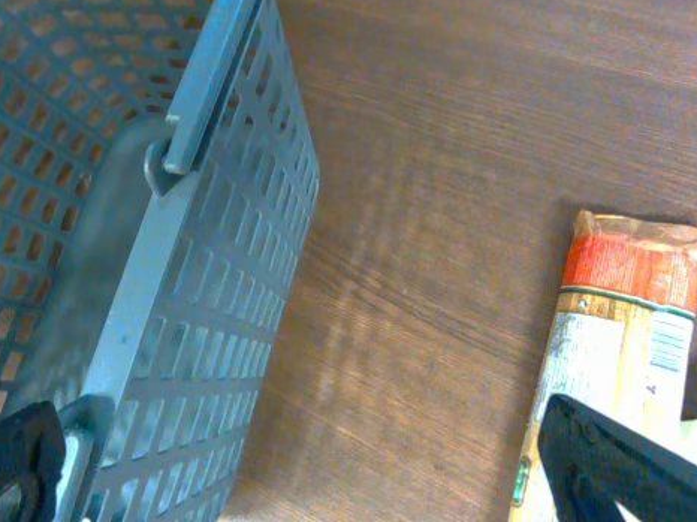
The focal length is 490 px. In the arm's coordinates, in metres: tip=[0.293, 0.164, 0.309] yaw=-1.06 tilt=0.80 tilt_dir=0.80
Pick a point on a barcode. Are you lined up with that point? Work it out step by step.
Barcode: pixel (670, 326)
Where the gripper would land if it went straight down: (413, 413)
Error right in the image ≈ 0.178 m
Error up in the image ≈ 0.057 m
Image right, in the arm's axes = (cos(yaw), sin(yaw)) = (cos(-1.06), sin(-1.06)) = (0.489, -0.872)
Image up, in the arm's axes = (-sin(yaw), cos(yaw)) = (0.872, 0.489)
Move = error right · image right + error up · image up = 0.178 · (0.489, -0.872) + 0.057 · (0.872, 0.489) = (0.137, -0.127) m
Target = tip + move = (0.293, 0.164) + (0.137, -0.127) = (0.430, 0.037) m
Distance to move = √(0.137² + (-0.127)²) = 0.187 m
Lined up (within 0.02 m)? 0.187 ≥ 0.02, so no
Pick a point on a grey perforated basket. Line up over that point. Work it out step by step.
Grey perforated basket: pixel (36, 283)
Where the gripper would land if it went straight down: (413, 413)
Error right in the image ≈ -0.328 m
Error up in the image ≈ 0.108 m
Image right, in the arm's axes = (cos(yaw), sin(yaw)) = (cos(-1.06), sin(-1.06)) = (0.489, -0.872)
Image up, in the arm's axes = (-sin(yaw), cos(yaw)) = (0.872, 0.489)
Move = error right · image right + error up · image up = -0.328 · (0.489, -0.872) + 0.108 · (0.872, 0.489) = (-0.066, 0.339) m
Target = tip + move = (0.293, 0.164) + (-0.066, 0.339) = (0.227, 0.503) m
Distance to move = √((-0.066)² + 0.339²) = 0.345 m
Lined up before the move (within 0.02 m)? 0.345 ≥ 0.02, so no
